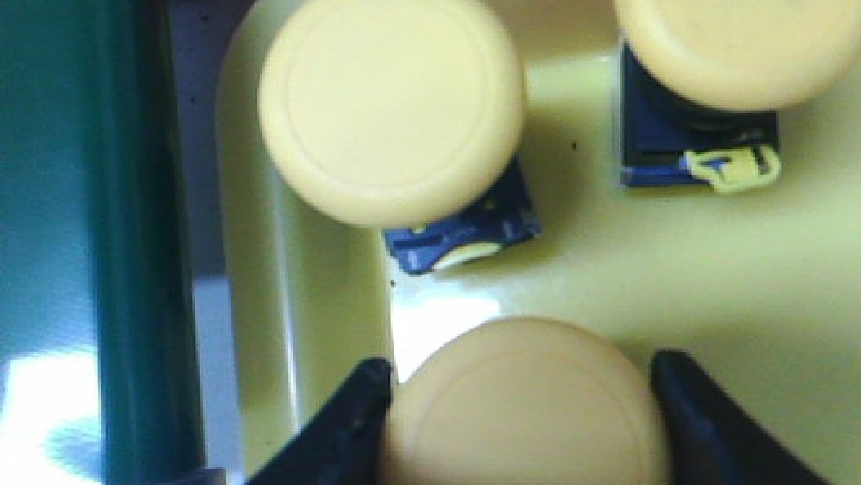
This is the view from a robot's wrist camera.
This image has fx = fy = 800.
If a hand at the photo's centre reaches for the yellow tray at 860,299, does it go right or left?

right

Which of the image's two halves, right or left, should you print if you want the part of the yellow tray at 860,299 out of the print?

left

